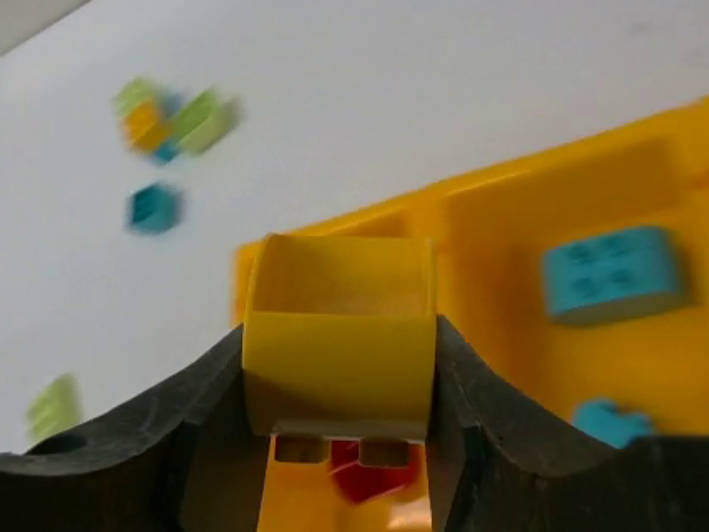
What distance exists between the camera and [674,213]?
31.5cm

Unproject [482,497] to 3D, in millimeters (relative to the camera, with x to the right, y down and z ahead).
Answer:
(12, 22, 63)

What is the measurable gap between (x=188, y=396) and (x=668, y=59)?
1.120ft

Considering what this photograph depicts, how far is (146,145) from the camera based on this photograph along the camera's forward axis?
53.3 cm

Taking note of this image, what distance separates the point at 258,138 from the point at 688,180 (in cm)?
33.4

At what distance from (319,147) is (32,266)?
0.333 meters

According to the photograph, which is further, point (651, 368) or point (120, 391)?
point (120, 391)

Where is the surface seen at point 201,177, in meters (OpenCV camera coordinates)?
(-0.122, -0.072, 0.525)

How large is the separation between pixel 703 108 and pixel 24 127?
68.8 centimetres

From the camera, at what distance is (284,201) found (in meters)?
0.467

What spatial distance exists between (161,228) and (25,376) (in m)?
0.190

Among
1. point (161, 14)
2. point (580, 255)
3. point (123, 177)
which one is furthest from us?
point (161, 14)

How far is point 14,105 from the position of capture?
74.4 centimetres

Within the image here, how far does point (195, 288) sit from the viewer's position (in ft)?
1.614

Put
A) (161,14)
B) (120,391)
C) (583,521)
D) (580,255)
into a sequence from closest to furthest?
(583,521) < (580,255) < (120,391) < (161,14)

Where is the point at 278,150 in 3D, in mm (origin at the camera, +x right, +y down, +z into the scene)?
(-57, -86, 487)

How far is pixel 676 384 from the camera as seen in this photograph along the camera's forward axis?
0.296 metres

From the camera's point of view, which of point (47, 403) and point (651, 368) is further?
point (47, 403)

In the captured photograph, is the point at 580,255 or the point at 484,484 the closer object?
the point at 484,484

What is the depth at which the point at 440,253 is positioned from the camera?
0.295 m

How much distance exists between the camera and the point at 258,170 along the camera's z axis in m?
0.492

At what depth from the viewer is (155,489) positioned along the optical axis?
0.070m

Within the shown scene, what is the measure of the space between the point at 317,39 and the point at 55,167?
32.1 centimetres
